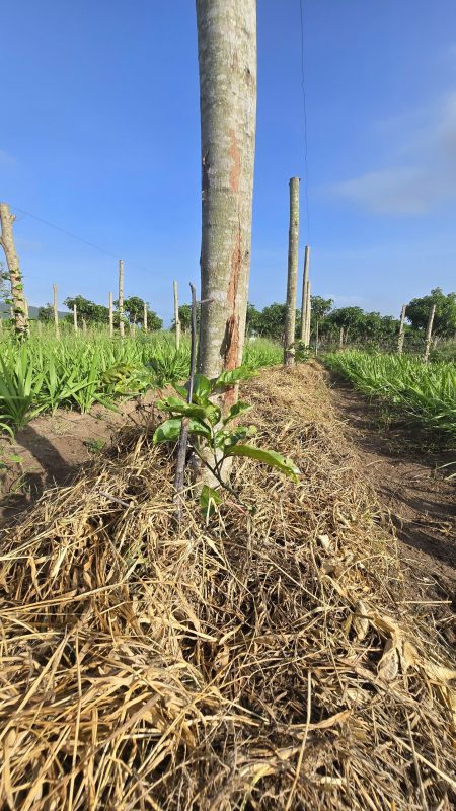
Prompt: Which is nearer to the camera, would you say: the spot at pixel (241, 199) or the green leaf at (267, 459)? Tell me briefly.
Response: The green leaf at (267, 459) is closest.

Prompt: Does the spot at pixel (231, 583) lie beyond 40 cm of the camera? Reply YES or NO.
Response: YES.

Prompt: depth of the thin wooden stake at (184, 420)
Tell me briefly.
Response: About 92.6 cm.

